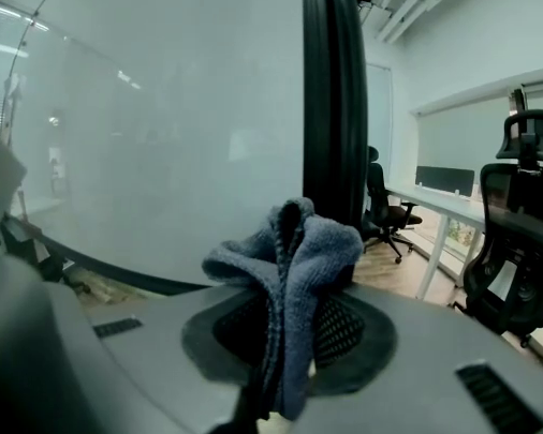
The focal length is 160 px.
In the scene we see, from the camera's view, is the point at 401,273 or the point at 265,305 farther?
the point at 401,273

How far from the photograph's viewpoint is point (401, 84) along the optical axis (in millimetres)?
1291

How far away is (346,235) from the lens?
0.079 m

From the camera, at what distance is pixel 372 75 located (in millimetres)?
1360

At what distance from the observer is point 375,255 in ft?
5.190

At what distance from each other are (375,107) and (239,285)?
94.18 inches

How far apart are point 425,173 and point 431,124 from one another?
652mm

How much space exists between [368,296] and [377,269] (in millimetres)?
1704

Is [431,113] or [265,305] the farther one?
[431,113]

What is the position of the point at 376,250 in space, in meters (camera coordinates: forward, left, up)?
(1.670, -1.207, -0.421)

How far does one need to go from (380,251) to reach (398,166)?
1145 mm

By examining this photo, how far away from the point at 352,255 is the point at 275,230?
0.046 m

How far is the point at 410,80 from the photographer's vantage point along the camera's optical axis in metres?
1.219

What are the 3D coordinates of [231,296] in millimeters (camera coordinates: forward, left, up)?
(80, 21, -41)

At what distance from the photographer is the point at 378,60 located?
1.251m

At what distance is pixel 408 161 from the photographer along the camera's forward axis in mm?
1627

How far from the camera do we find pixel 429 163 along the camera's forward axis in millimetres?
1367

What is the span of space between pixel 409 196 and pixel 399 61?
2.008 metres

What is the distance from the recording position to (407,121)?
1.459 m

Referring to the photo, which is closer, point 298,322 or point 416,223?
point 298,322

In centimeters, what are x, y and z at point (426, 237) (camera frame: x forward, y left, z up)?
(166.0, -209.9, -35.2)
